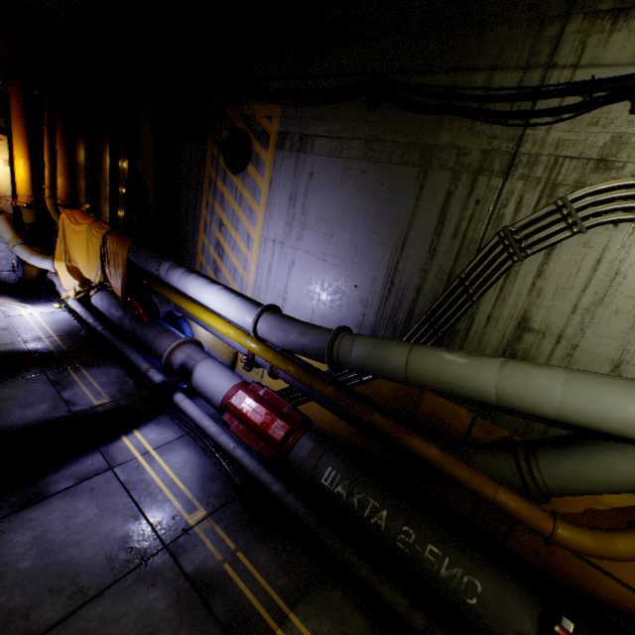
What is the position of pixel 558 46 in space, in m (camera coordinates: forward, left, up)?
(3.34, -2.53, 2.85)

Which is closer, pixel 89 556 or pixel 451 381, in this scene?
pixel 451 381

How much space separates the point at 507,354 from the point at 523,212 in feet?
5.62

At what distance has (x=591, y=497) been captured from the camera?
367 centimetres

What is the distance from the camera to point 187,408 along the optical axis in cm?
566

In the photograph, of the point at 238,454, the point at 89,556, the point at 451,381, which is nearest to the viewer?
the point at 451,381

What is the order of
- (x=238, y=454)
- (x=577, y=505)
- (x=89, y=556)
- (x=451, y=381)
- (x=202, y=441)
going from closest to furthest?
(x=451, y=381) < (x=89, y=556) < (x=577, y=505) < (x=238, y=454) < (x=202, y=441)

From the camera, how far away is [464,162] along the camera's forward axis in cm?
400

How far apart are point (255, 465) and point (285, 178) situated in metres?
4.87

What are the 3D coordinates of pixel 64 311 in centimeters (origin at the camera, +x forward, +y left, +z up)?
(862, 685, 18)

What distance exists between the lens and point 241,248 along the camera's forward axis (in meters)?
6.71

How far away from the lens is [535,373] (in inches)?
114

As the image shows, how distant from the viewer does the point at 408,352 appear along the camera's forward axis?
356cm

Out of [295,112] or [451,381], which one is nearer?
[451,381]

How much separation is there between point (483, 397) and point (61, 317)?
9749mm

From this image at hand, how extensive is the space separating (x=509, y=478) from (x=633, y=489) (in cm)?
100

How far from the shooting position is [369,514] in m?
4.08

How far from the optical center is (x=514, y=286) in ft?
12.6

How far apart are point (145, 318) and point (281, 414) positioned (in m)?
3.89

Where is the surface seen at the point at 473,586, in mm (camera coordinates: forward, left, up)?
(3430, -1688, -2910)

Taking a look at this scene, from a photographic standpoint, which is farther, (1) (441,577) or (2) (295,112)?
(2) (295,112)

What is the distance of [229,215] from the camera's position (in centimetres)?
680

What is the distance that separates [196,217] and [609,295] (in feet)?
24.8
